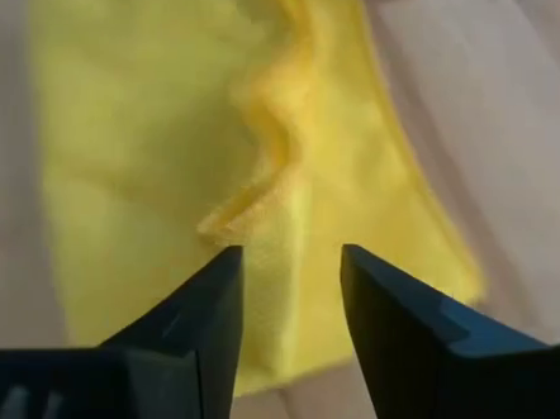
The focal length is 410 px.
The alignment correction needed for the yellow towel at column 223, row 138 in the end effector's frame is three centimetres to the left and one centimetre up.
For the fingertips to be even with the yellow towel at column 223, row 138, the arm must advance nine centimetres.
